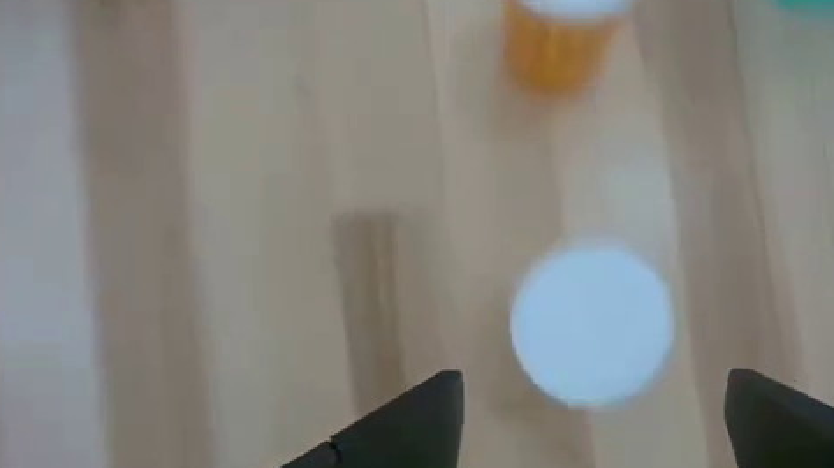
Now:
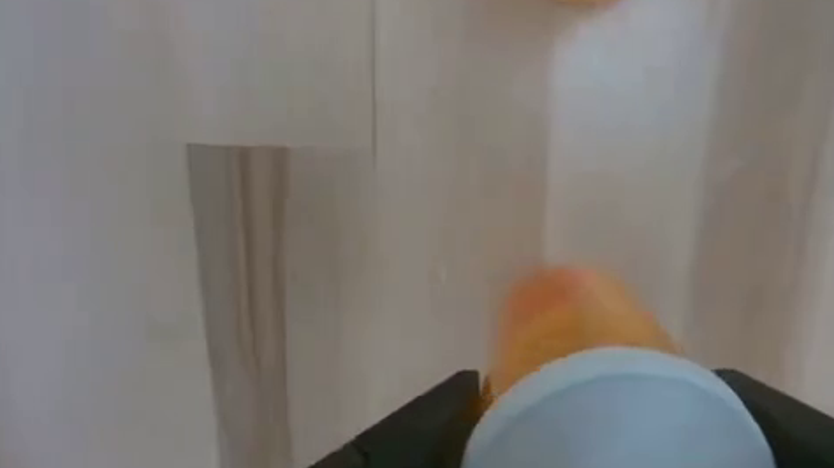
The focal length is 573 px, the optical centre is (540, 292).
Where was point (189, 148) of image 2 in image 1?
[335, 219]
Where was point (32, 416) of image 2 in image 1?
[239, 418]
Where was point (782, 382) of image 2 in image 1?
[781, 336]
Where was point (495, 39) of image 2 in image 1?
[514, 128]
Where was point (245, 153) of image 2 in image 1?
[369, 222]
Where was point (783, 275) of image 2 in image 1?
[754, 250]
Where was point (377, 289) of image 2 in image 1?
[459, 298]
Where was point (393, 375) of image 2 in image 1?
[477, 362]
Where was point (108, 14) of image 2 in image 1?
[292, 155]
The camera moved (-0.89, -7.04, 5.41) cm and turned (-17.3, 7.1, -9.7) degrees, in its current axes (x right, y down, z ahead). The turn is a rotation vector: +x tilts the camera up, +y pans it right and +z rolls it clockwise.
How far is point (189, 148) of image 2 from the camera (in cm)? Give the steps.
Same point in image 1: (335, 219)
Lens distortion: small
With the camera's turn undone = (335, 219) rotated by (17.3, -7.1, 9.7) degrees = (258, -27)
Parallax in y = -27 - 148 = -175 px
Pixels from centre = -27 - 292 = -319 px
Depth = (focal length * move down - pixels from centre * move ahead) / parallax = (573 * (-7.04) - (-319) * 5.41) / (-175) = (-4033.92 - (-1725.79)) / (-175) = -2308.13 / (-175) = 13.2 cm
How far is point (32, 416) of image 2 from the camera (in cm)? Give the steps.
Same point in image 1: (239, 418)
Lens distortion: small
With the camera's turn undone = (239, 418) rotated by (17.3, -7.1, 9.7) degrees = (141, 184)
Parallax in y = 184 - 416 = -232 px
Pixels from centre = 184 - 292 = -108 px
Depth = (focal length * move down - pixels from centre * move ahead) / parallax = (573 * (-7.04) - (-108) * 5.41) / (-232) = (-4033.92 - (-584.28)) / (-232) = -3449.64 / (-232) = 14.9 cm
